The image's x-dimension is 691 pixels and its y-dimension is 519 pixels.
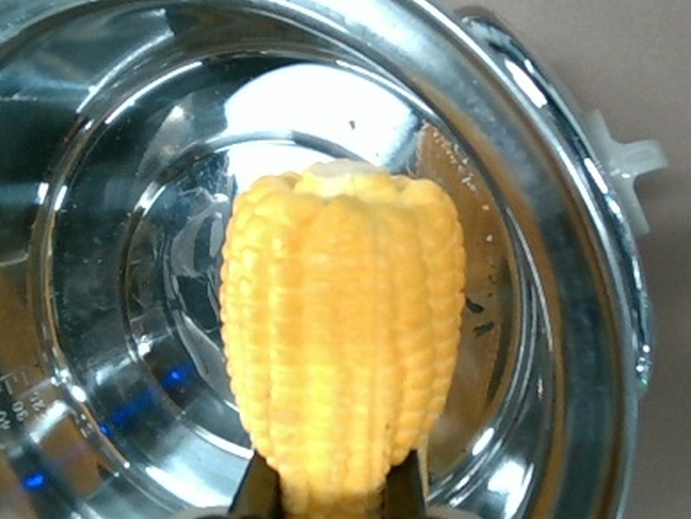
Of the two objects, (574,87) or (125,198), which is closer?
(125,198)

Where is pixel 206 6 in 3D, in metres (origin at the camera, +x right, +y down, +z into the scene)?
(-0.034, -0.062, 0.167)

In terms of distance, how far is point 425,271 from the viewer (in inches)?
5.09

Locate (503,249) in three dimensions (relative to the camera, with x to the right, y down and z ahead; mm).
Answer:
(46, -3, 196)

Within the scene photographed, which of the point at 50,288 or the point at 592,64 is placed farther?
the point at 592,64

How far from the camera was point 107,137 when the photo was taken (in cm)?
21.6

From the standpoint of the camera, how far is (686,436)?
0.28m

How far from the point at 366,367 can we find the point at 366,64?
83mm

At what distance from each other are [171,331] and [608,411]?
15.9 centimetres

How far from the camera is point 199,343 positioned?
257 millimetres

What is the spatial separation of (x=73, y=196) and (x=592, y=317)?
0.533 feet

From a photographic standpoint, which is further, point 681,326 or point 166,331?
point 681,326

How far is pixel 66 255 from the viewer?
0.23 metres

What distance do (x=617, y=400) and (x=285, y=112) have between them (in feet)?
0.42

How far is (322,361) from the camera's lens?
127 mm

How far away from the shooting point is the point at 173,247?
0.24 metres

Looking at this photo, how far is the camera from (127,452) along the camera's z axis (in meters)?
0.24

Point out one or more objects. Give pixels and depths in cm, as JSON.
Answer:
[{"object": "yellow ribbed corn cob", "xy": [340, 319], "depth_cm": 12.5}]
